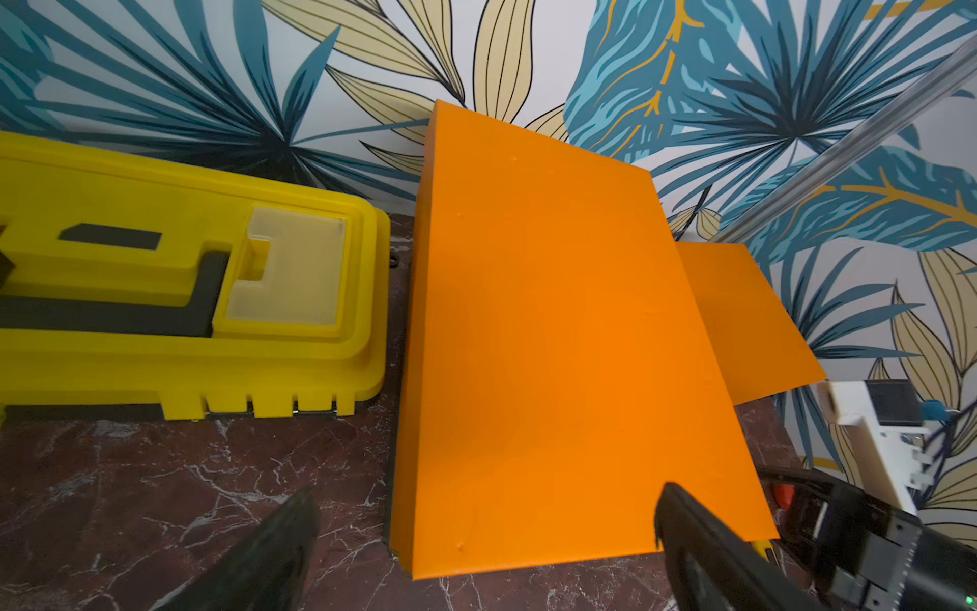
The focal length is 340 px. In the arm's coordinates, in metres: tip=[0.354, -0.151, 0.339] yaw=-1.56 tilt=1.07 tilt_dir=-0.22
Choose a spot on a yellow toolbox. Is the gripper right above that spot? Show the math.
Yellow toolbox: pixel (195, 287)
Where the gripper would land: (413, 513)
Offset right in the picture ≈ -0.150 m
Offset up in the picture ≈ 0.125 m
Picture right, in the arm's axes = (cos(yaw), sin(yaw)) = (cos(-1.56), sin(-1.56)) = (0.011, -1.000)
Picture up, in the arm's axes = (-sin(yaw), cos(yaw)) = (1.000, 0.011)
Move = offset right * picture right + offset up * picture up = -0.150 * (0.011, -1.000) + 0.125 * (1.000, 0.011) = (0.123, 0.151) m
Target = tip + move = (0.354, -0.151) + (0.123, 0.151) = (0.477, 0.000) m
Distance to move = sqrt(0.123^2 + 0.151^2) = 0.195 m
Lined up (within 0.02 m)? 0.195 >= 0.02, so no
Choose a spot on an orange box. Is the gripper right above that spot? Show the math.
Orange box: pixel (565, 401)
Where the gripper would land: (413, 513)
Offset right in the picture ≈ 0.092 m
Offset up in the picture ≈ 0.060 m
Picture right, in the arm's axes = (cos(yaw), sin(yaw)) = (cos(-1.56), sin(-1.56)) = (0.011, -1.000)
Picture up, in the arm's axes = (-sin(yaw), cos(yaw)) = (1.000, 0.011)
Move = offset right * picture right + offset up * picture up = 0.092 * (0.011, -1.000) + 0.060 * (1.000, 0.011) = (0.061, -0.091) m
Target = tip + move = (0.354, -0.151) + (0.061, -0.091) = (0.415, -0.242) m
Distance to move = sqrt(0.061^2 + (-0.091)^2) = 0.110 m
Lined up (within 0.02 m)? 0.110 >= 0.02, so no
